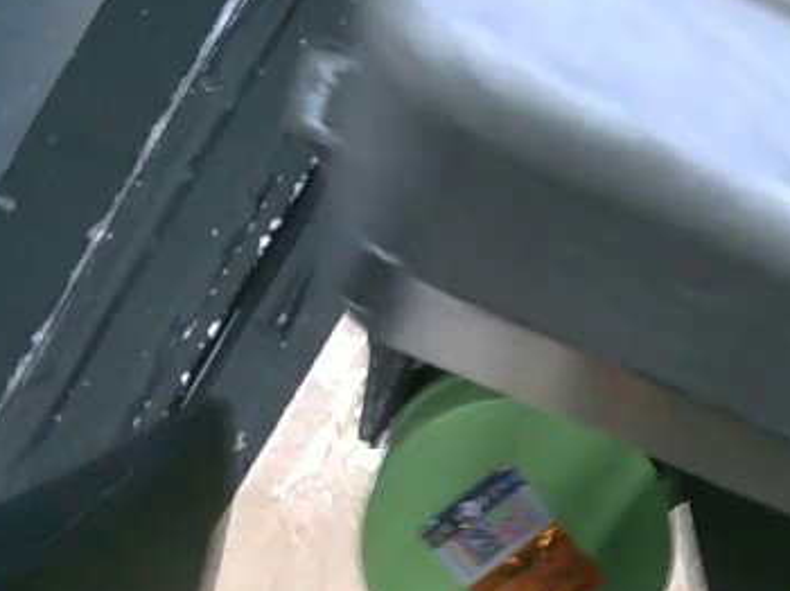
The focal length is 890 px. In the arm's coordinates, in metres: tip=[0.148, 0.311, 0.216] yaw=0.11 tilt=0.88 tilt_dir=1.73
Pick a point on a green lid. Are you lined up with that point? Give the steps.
Green lid: at (468, 452)
Where the gripper would land, going straight down: (449, 415)
Offset right in the picture: about 0.004 m
Offset up in the picture: about -0.003 m
Picture right, in the arm's axes = (cos(yaw), sin(yaw)) = (cos(0.11), sin(0.11)) = (0.994, 0.110)
Picture up, in the arm's axes = (-sin(yaw), cos(yaw)) = (-0.110, 0.994)
Move = offset right * picture right + offset up * picture up = 0.004 * (0.994, 0.110) + (-0.003) * (-0.110, 0.994) = (0.004, -0.003) m
Target = tip + move = (0.148, 0.311) + (0.004, -0.003) = (0.152, 0.308) m
Length of the move = sqrt(0.004^2 + (-0.003)^2) = 0.005 m
Lined up (within 0.02 m)? 0.005 < 0.02, so yes
